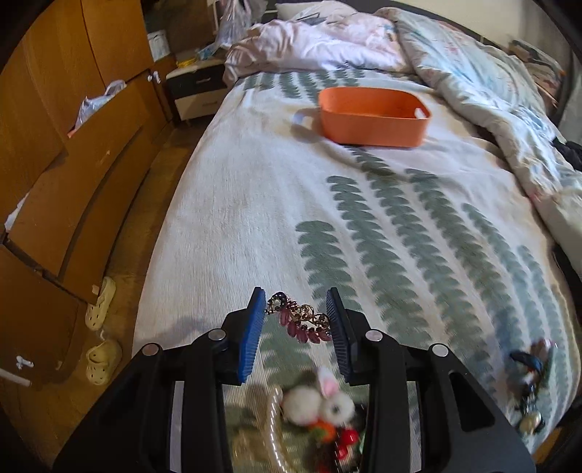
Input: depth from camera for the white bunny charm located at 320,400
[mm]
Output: I'd say 139 mm.
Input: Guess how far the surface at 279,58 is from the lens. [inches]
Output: I'd say 23.0 in.
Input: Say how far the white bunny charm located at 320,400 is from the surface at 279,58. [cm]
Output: Roughly 85.7 cm.
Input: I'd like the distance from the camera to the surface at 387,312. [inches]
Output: 8.0 in from the camera.
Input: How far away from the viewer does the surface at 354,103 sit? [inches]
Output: 15.6 in, roughly.
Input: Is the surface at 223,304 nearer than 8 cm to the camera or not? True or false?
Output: false
